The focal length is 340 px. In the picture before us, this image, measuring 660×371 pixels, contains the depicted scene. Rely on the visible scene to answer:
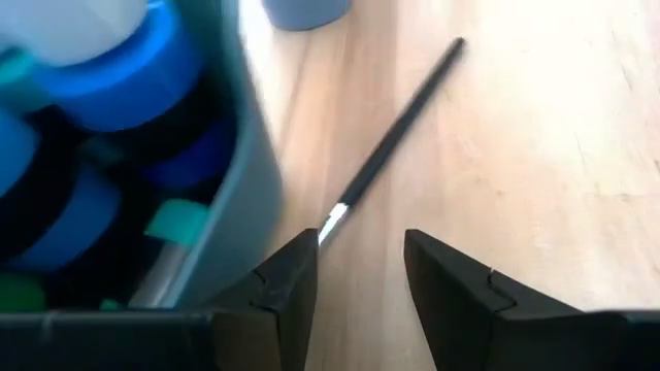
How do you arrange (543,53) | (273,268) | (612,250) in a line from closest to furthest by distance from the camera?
1. (273,268)
2. (612,250)
3. (543,53)

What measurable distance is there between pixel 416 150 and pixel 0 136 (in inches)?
4.90

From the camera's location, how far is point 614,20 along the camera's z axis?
0.494ft

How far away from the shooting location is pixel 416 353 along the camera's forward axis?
3.85 inches

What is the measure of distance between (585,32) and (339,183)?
5.22 inches

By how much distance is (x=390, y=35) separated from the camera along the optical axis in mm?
174

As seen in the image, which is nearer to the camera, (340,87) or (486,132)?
(486,132)

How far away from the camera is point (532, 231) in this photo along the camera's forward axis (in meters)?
0.110

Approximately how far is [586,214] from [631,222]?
12mm

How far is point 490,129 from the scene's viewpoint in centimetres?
13.3

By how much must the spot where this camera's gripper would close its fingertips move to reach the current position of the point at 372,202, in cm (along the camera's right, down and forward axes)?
(0.5, -1.4, 1.7)

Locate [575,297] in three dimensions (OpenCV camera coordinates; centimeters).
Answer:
(7.2, 3.2, 9.8)

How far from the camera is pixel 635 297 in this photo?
95 mm

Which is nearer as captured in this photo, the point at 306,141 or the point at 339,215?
the point at 339,215

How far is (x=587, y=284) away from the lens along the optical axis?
0.099m

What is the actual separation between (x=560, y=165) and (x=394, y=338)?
8.6 cm

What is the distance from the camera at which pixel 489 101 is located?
0.140 meters

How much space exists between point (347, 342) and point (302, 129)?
0.091m

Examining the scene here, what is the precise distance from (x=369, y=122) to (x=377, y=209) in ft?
0.142

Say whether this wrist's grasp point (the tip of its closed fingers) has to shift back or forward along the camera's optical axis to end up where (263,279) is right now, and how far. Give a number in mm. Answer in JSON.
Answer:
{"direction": "back", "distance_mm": 39}

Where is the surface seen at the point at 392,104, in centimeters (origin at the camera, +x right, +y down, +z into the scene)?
(2.7, -3.8, 15.0)

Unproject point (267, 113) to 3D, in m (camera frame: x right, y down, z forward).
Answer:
(-0.031, -0.036, 0.161)

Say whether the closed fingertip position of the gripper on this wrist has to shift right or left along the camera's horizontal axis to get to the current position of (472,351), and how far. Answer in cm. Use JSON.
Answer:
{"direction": "right", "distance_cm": 1.7}

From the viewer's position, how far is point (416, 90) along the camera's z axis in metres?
0.151

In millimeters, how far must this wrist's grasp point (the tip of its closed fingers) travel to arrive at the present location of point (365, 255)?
8

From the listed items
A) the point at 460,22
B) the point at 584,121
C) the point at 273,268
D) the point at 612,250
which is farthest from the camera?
the point at 460,22

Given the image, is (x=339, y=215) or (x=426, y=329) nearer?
(x=426, y=329)
